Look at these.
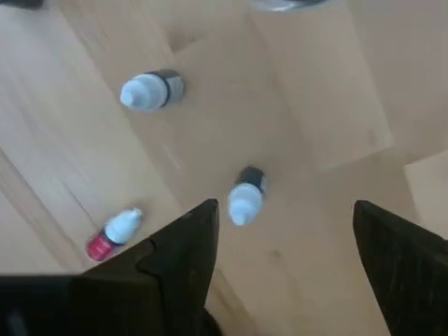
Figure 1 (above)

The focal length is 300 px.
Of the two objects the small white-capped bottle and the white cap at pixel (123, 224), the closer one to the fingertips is the small white-capped bottle.
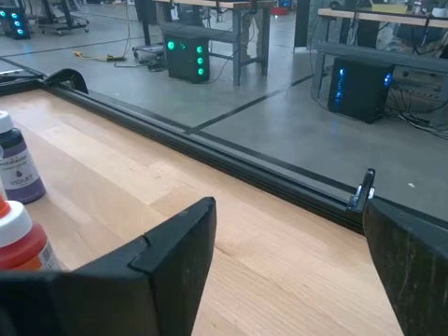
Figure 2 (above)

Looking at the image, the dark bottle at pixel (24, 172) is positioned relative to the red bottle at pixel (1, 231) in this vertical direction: up.
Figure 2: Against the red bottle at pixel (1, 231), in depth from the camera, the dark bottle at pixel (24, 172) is farther.
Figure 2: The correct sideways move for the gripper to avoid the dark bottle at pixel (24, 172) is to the right.
